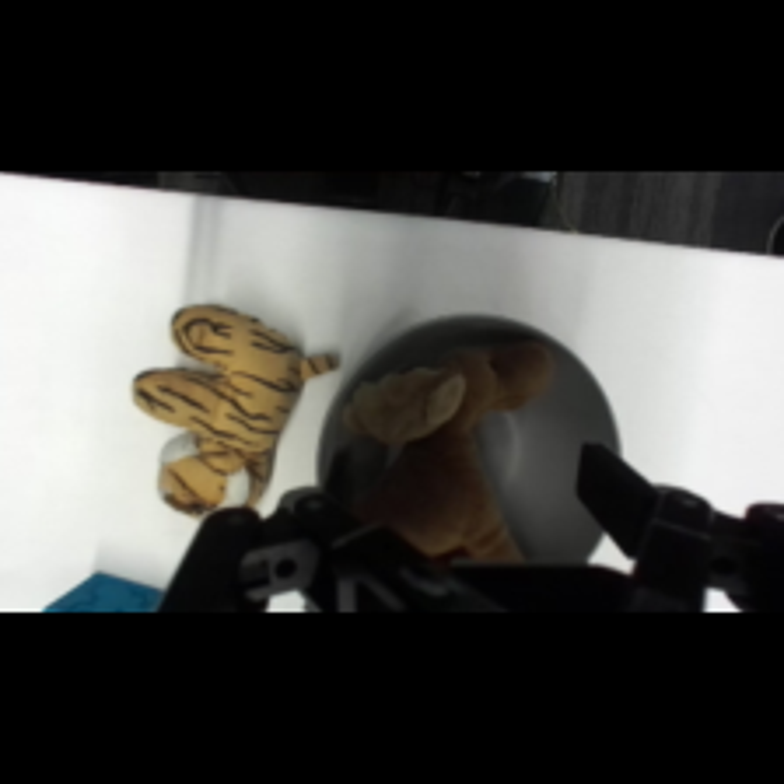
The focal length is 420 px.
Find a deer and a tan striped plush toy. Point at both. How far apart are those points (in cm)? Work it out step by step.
Deer: at (421, 460), depth ≈ 23.0 cm
Tan striped plush toy: at (218, 400), depth ≈ 24.1 cm
Gap across the image ≈ 11.9 cm
Depth gap = 24.1 − 23.0 = 1.1 cm
Straight-line distance = √(gap across the image² + depth gap²) = √(11.9² + 1.1²) = 12.0 cm
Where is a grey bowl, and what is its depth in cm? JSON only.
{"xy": [547, 435], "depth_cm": 29.4}
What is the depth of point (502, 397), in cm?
25.2
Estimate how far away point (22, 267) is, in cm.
28.7
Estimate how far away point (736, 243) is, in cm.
113.1
